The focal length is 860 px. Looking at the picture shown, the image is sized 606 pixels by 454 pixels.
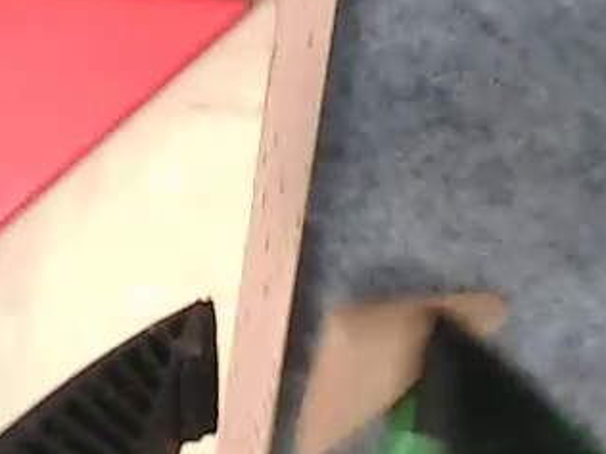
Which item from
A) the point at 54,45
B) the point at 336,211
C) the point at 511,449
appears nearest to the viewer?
the point at 511,449

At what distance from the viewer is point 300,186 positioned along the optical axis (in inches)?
5.75

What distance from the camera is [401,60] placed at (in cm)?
14.9

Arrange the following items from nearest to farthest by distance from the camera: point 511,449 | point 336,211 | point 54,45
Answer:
point 511,449 < point 54,45 < point 336,211

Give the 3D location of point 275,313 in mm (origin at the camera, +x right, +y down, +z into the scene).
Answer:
(-5, 15, 153)

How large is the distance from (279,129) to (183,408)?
52 millimetres

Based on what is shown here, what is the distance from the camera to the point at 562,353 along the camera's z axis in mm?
167

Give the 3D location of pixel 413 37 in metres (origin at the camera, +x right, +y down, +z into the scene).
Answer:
(0.019, -0.033, 0.148)

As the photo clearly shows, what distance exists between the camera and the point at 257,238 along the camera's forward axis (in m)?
0.15

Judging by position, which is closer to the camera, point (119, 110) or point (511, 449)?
point (511, 449)

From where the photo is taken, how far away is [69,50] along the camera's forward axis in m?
0.14

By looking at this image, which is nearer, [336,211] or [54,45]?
[54,45]

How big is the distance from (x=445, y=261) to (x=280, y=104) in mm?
45

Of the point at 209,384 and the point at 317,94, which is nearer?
the point at 209,384

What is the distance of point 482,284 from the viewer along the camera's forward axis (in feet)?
0.53

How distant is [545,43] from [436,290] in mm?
49

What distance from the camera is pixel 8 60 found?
0.14 m

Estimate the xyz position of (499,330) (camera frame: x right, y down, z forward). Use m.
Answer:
(0.037, 0.020, 0.166)

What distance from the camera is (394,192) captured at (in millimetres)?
157

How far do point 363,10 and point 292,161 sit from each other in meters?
0.03

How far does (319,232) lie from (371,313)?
20 millimetres

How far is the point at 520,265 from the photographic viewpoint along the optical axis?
0.16 metres
